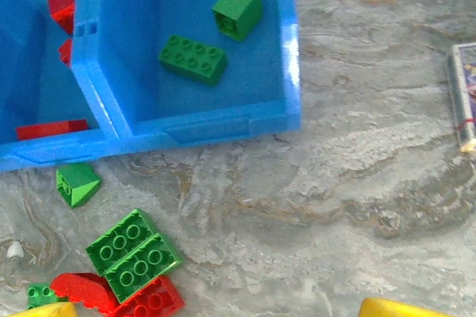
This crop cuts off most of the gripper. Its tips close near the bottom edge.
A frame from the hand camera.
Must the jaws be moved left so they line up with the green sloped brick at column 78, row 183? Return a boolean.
true
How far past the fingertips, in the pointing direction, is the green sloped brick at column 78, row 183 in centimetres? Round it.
22 cm
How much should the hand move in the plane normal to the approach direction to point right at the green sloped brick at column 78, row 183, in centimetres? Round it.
left by 13 cm, down by 5 cm
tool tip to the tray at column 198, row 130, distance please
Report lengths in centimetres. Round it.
20 cm
